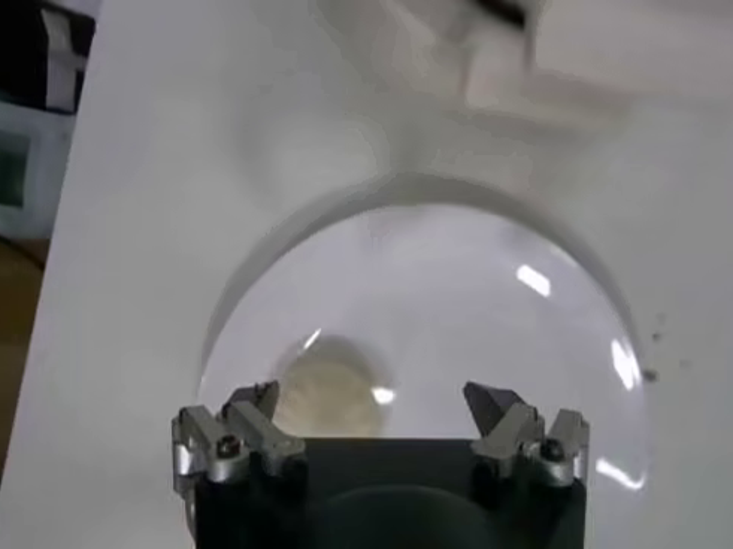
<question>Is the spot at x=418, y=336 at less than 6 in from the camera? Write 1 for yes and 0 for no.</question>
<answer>0</answer>
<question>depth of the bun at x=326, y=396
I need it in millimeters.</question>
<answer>Around 334 mm.</answer>
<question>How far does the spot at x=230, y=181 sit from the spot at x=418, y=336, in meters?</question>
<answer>0.170 m or so.</answer>
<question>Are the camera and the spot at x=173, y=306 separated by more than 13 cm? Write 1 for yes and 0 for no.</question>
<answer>1</answer>
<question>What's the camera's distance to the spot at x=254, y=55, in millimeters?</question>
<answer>338 mm.</answer>
